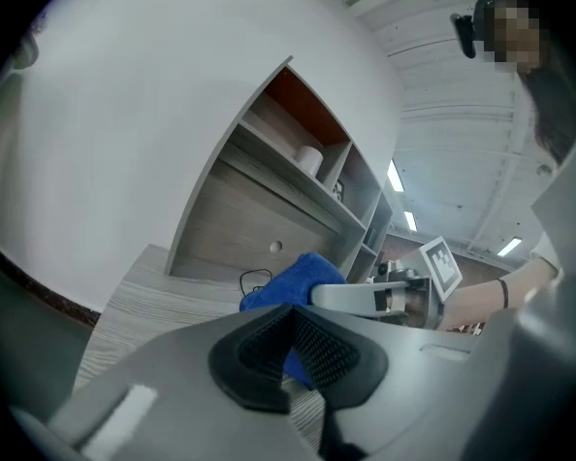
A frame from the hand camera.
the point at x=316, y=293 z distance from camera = 13.8 centimeters
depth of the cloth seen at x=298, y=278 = 15.6 centimeters
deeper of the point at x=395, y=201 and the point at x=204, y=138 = the point at x=395, y=201
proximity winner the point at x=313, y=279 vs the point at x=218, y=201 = the point at x=313, y=279
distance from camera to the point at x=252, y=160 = 39.4 centimeters
